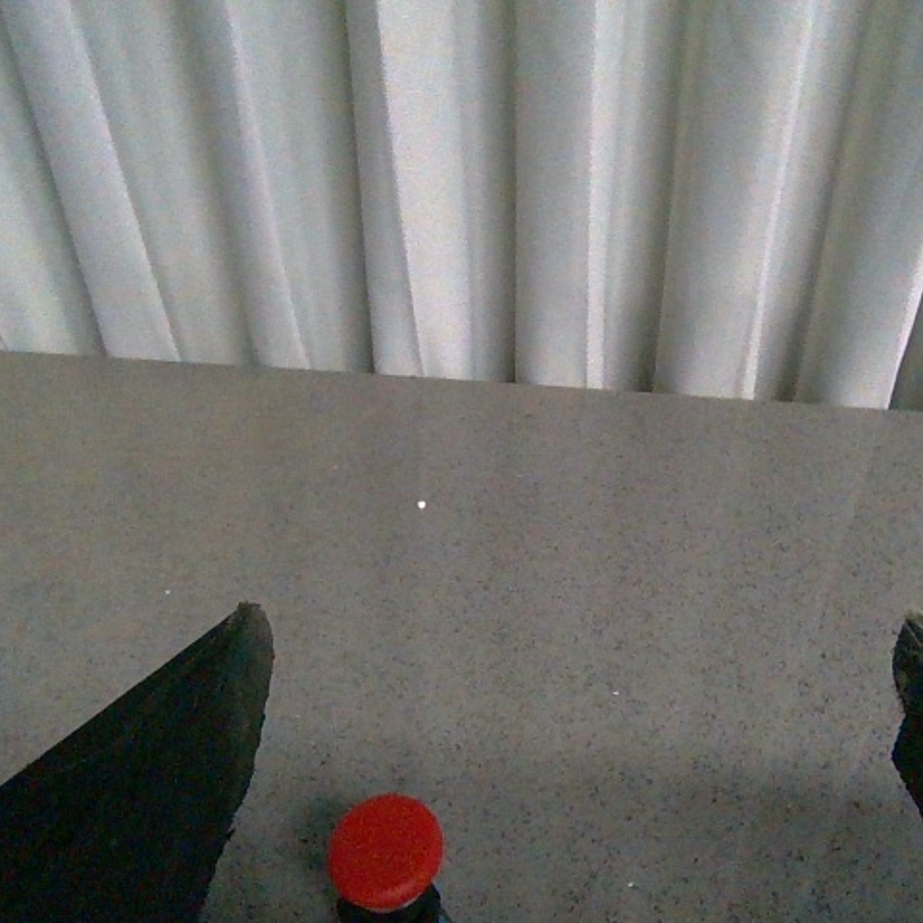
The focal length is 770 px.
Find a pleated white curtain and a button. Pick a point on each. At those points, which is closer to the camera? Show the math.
Pleated white curtain: pixel (508, 191), depth: about 63.1 cm
Button: pixel (383, 850), depth: about 24.7 cm
Comparison: 24.7 < 63.1
Closer to the camera: button
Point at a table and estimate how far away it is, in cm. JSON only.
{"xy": [664, 537], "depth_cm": 51.9}
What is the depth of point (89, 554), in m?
0.503
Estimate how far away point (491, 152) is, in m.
0.615
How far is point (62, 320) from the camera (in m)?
0.747
